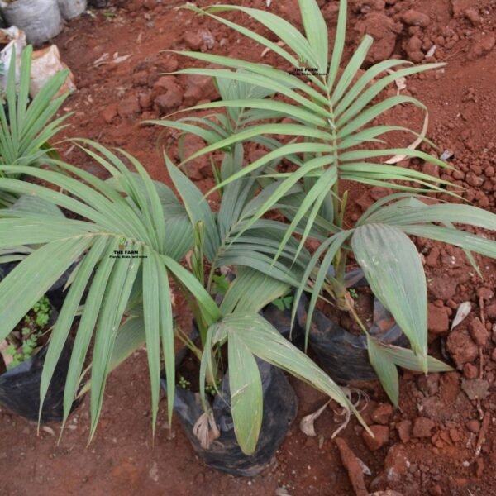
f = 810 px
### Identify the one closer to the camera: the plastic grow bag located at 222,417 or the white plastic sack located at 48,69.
The plastic grow bag.

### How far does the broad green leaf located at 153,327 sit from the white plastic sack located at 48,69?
3.4 feet.

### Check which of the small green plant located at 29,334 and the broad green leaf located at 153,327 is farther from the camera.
The small green plant.

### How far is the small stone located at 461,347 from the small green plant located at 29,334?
2.2 feet.

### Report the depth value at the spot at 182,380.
3.9 feet.

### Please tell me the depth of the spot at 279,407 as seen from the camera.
4.0 feet.

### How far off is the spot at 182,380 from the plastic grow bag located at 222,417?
0.3 feet.

